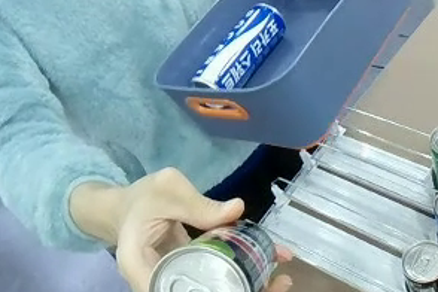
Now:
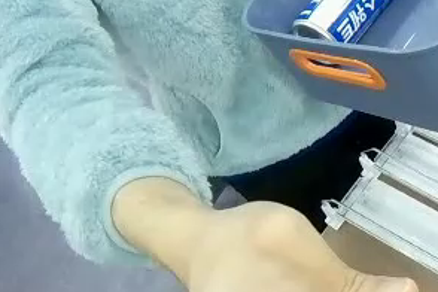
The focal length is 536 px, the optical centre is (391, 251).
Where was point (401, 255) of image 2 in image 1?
[305, 264]
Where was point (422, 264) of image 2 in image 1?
[321, 270]
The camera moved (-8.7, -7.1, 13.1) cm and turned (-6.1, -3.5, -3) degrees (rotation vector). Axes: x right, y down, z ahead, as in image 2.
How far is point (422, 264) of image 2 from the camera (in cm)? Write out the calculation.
Match in image 1: (321, 270)
Lens distortion: small
Without the rotation = (321, 270) rotated by (6.1, 3.5, 3) degrees = (355, 210)
Parallax in x = 355 - 422 = -67 px
Pixels from centre = 355 - 391 = -36 px
Depth = (focal length * move right - pixels from centre * move ahead) / parallax = (536 * (-8.7) - (-36) * 13.1) / (-67) = (-4663.2 - (-471.6)) / (-67) = -4191.6 / (-67) = 62.6 cm
